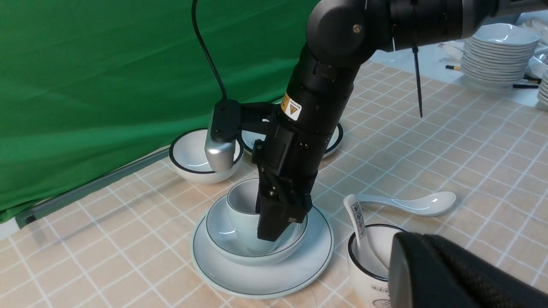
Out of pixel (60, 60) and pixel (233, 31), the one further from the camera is pixel (233, 31).
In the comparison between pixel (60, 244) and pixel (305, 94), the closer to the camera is pixel (305, 94).
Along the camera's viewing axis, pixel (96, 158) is 62 cm out.
